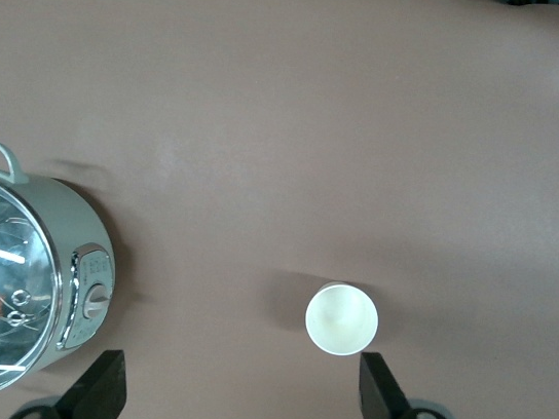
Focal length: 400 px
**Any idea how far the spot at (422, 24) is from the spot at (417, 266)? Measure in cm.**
About 30.2 cm

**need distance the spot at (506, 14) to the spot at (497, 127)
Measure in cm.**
About 13.7 cm

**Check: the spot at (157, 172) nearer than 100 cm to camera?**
Yes

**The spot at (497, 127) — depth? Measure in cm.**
About 49.9 cm

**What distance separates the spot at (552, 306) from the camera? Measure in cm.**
About 49.6 cm

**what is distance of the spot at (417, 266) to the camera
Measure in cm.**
About 50.5 cm

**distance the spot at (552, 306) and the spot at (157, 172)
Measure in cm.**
About 52.8 cm

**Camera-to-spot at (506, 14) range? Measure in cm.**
About 49.9 cm

